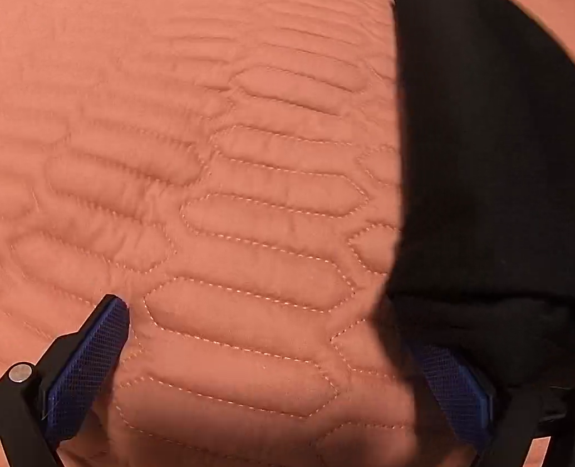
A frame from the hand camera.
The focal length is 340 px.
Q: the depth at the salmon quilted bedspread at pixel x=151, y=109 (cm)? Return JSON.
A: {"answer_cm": 12.3}
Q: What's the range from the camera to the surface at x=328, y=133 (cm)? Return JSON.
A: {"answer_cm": 12.6}
